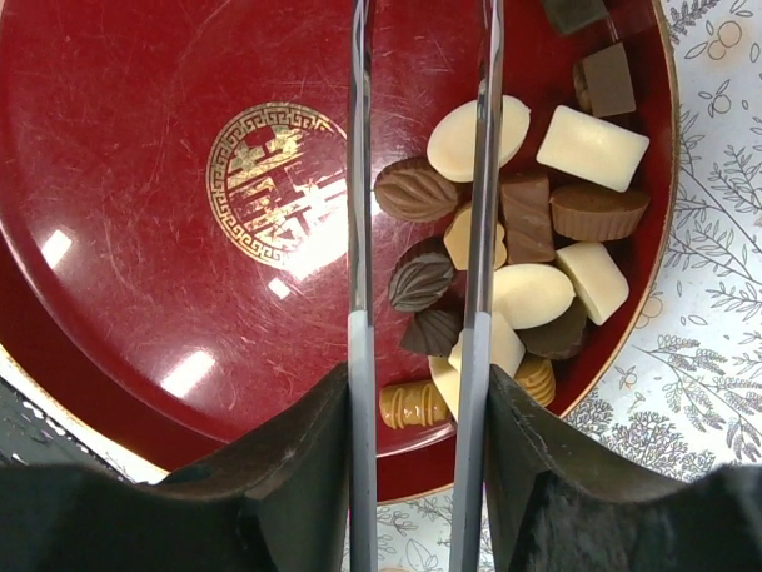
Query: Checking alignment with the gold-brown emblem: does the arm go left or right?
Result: left
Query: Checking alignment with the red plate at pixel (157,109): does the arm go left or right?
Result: left
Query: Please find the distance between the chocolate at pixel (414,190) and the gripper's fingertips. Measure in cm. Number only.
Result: 8.7
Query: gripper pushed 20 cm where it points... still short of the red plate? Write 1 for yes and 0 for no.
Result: 0
